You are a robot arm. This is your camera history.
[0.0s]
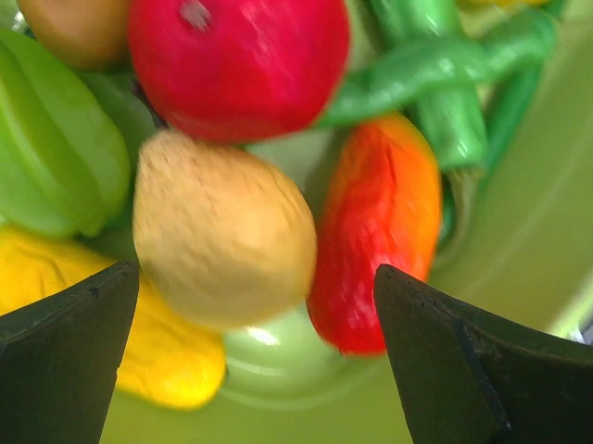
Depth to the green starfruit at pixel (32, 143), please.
About 13.8 cm
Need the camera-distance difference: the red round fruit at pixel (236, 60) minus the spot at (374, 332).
About -5.9 cm
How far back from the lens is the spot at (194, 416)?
About 18.6 cm
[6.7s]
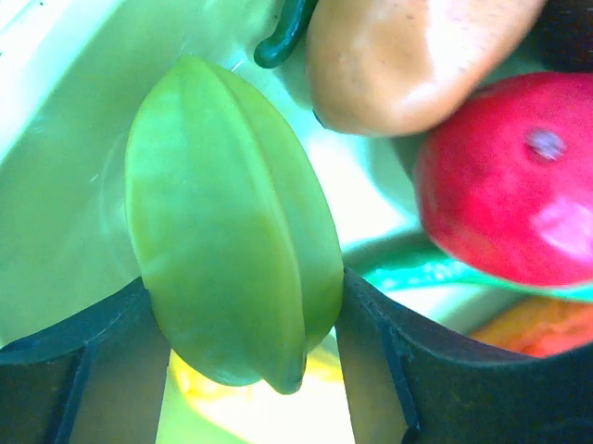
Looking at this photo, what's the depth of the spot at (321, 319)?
About 11.1 cm
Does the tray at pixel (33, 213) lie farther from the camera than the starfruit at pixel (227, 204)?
Yes
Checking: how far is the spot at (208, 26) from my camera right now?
About 13.7 cm
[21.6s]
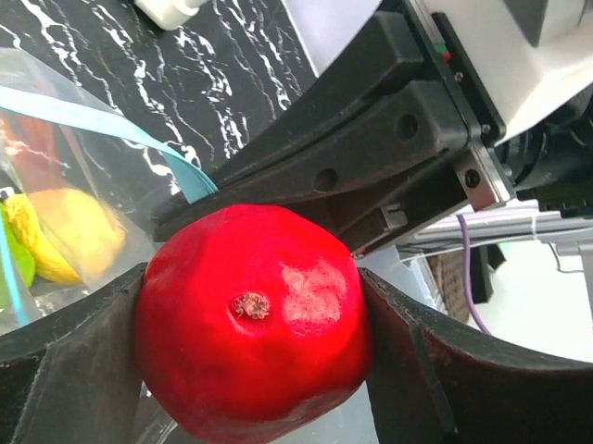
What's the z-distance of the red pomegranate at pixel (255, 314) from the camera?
About 9.4 cm
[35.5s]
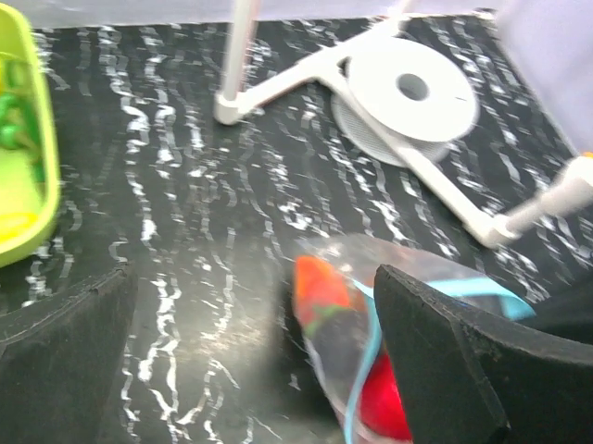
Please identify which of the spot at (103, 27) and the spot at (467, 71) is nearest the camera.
The spot at (103, 27)
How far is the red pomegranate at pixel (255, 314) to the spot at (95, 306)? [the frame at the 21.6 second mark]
About 3.9 cm
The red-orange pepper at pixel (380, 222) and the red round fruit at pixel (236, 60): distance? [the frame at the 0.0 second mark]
About 8.6 cm
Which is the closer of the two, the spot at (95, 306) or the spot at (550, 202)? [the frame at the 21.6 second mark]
The spot at (95, 306)
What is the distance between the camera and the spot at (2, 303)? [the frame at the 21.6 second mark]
About 23.4 cm
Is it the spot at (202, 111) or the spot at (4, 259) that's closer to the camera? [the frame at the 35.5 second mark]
The spot at (4, 259)
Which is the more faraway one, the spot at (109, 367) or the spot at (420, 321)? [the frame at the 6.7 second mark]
The spot at (420, 321)
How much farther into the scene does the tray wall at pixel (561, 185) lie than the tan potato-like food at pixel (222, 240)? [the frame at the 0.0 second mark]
About 4.6 cm
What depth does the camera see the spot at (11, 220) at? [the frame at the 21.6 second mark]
About 26.3 cm
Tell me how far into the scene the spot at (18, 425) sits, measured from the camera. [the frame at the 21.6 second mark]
About 5.7 cm
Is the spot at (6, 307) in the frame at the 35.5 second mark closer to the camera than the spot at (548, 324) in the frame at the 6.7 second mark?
No
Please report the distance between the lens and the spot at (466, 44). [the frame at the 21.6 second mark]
About 12.9 cm
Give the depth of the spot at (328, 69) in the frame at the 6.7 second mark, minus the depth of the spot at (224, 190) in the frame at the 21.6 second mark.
-3.9 cm
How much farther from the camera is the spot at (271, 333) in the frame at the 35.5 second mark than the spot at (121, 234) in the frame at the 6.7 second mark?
28.8 cm
